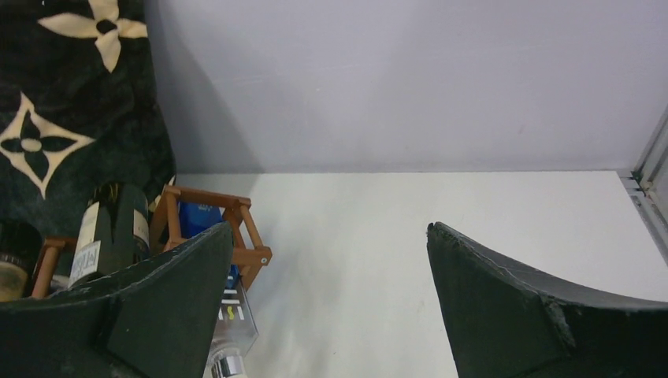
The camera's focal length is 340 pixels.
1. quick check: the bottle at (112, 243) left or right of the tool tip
I'm going with left.
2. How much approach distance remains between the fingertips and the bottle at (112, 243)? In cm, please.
Approximately 11 cm.
